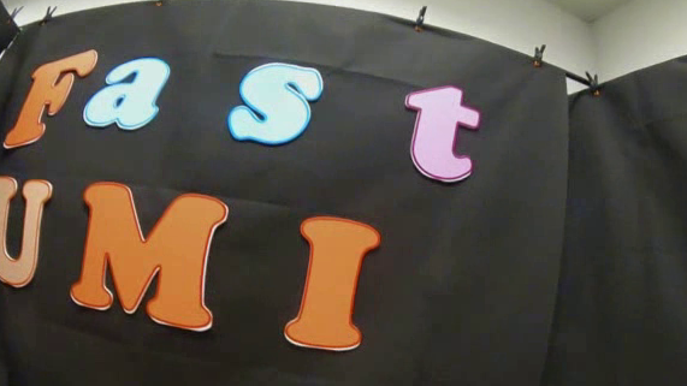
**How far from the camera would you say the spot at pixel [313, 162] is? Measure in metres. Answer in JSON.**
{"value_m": 0.842}

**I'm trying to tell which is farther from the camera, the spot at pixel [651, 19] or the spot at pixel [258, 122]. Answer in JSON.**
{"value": "spot at pixel [651, 19]"}

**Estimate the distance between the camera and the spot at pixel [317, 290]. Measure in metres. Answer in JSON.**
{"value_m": 0.778}

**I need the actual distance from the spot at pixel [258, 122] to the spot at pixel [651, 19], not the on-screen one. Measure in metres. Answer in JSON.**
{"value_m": 1.912}

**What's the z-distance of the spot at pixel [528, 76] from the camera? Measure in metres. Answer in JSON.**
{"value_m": 1.009}

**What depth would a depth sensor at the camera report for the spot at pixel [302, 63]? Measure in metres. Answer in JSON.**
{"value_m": 0.909}

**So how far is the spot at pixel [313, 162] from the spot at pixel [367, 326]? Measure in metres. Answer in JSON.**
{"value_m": 0.413}

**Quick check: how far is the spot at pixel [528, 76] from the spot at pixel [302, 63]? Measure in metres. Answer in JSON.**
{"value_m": 0.634}

